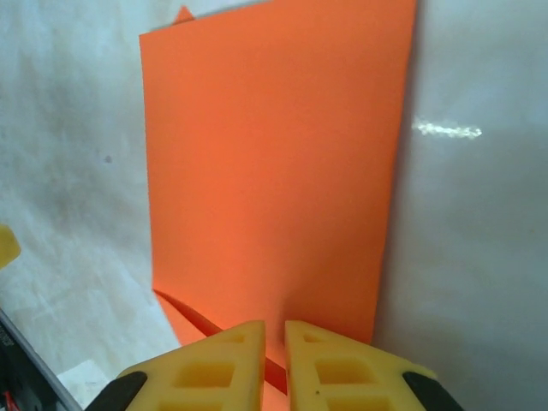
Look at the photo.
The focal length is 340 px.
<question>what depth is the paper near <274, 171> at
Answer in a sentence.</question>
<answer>I'd estimate 9.7 cm.</answer>
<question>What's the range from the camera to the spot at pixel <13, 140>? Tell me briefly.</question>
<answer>Around 22.0 cm.</answer>
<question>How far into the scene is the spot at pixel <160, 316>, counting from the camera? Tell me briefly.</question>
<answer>Estimated at 14.6 cm.</answer>
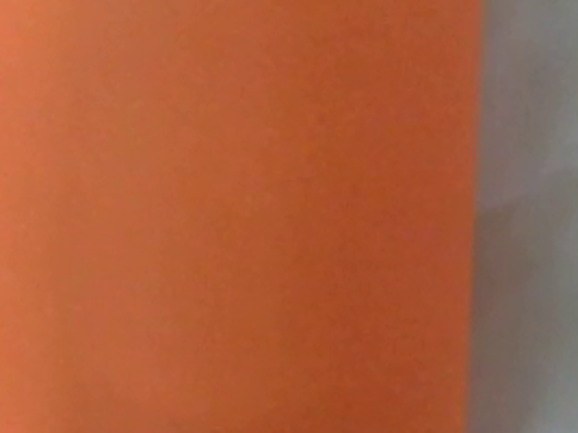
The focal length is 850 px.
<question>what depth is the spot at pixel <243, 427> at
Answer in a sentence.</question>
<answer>I'd estimate 8.4 cm.</answer>
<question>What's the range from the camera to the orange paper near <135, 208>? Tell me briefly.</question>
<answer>Around 8.3 cm.</answer>
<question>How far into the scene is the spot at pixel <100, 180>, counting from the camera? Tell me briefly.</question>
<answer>Estimated at 8.4 cm.</answer>
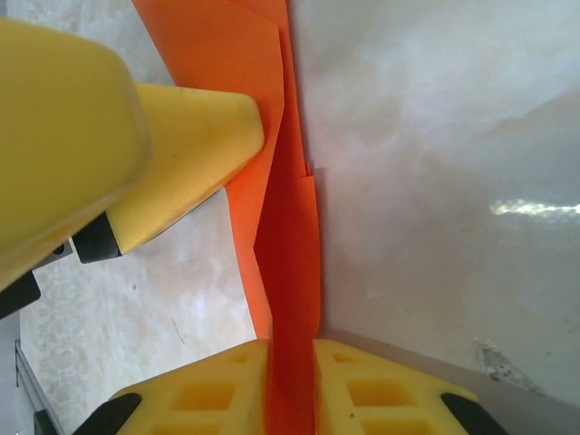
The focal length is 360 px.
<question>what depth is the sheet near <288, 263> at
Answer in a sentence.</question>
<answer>I'd estimate 10.0 cm.</answer>
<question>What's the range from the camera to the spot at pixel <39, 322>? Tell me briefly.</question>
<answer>Around 39.1 cm.</answer>
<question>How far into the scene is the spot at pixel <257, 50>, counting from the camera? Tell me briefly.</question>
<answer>Estimated at 10.4 cm.</answer>
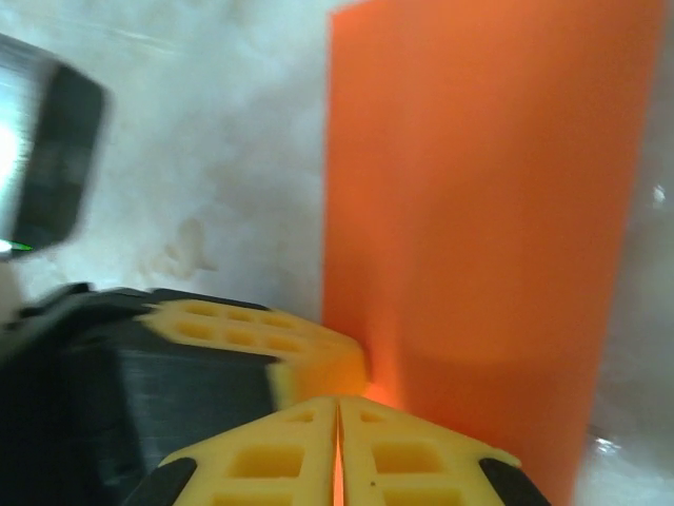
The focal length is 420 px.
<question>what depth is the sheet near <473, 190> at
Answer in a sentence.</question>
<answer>I'd estimate 9.9 cm.</answer>
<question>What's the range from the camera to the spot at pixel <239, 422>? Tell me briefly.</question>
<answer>Around 9.3 cm.</answer>
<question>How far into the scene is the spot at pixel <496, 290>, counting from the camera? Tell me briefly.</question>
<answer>Estimated at 9.8 cm.</answer>
